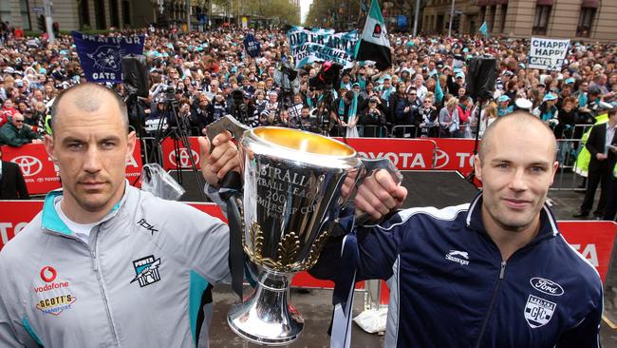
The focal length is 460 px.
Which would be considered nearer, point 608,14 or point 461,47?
point 461,47

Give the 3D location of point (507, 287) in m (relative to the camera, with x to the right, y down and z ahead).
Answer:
(0.87, 0.50, 2.04)

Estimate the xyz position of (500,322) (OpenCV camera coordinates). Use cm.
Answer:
(84, 65, 202)

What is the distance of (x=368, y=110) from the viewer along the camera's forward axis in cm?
1138

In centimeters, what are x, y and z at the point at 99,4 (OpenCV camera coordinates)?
(-2296, -1859, 5081)

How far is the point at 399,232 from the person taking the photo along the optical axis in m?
2.23

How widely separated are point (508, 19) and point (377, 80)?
3235cm

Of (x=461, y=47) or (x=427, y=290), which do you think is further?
(x=461, y=47)

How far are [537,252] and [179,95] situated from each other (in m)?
11.0

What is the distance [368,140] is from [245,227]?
8195mm

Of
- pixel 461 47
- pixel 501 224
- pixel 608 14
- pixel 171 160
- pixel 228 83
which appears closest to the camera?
pixel 501 224

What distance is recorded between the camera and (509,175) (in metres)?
1.92

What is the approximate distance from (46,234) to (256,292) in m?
0.89

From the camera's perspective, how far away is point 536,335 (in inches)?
78.2

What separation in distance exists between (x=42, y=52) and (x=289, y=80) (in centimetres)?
1691

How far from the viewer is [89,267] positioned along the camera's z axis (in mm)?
1866

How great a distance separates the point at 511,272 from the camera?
6.72 feet

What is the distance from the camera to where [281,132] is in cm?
172

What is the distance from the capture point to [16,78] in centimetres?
1549

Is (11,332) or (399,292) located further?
(399,292)

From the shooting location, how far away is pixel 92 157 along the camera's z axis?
177 centimetres

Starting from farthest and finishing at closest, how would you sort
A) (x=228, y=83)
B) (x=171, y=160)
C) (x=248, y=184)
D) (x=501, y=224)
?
(x=228, y=83) > (x=171, y=160) > (x=501, y=224) > (x=248, y=184)

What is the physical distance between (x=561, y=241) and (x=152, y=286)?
1803 mm
